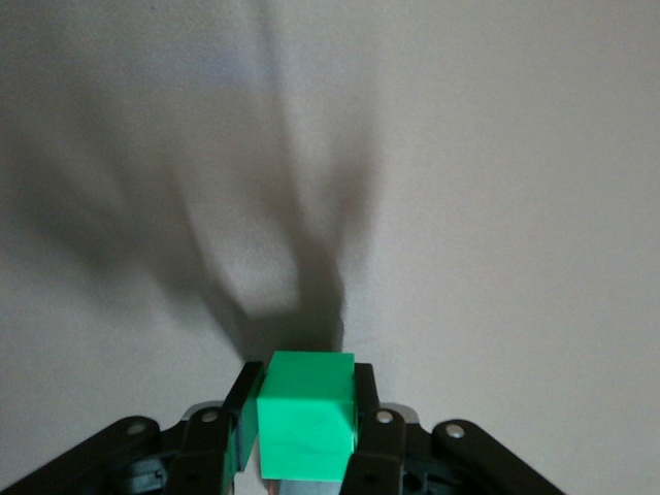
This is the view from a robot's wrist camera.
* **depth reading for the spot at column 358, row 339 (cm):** 18.3
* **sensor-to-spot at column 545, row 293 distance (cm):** 19.1
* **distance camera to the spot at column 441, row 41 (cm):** 13.2
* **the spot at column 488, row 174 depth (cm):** 15.8
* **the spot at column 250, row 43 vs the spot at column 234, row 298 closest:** spot at column 250, row 43
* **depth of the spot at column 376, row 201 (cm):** 15.5
